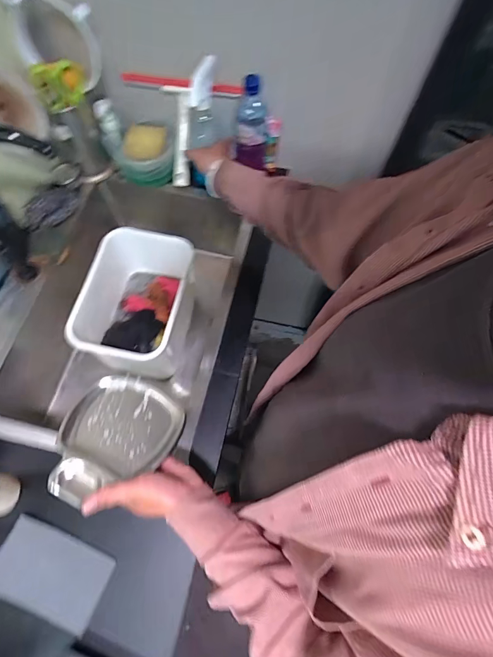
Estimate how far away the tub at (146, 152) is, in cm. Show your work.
Edge pixels: (147, 122), (146, 185)
Actual span ≈ 14.1 cm
Span in the image = √((147 - 146)² + (185 - 122)²) = 63 px
Focal length ≈ 360 px
Depth = focal length · actual span / span in the image = 360 · 14.1 / 63 = 80.6 cm
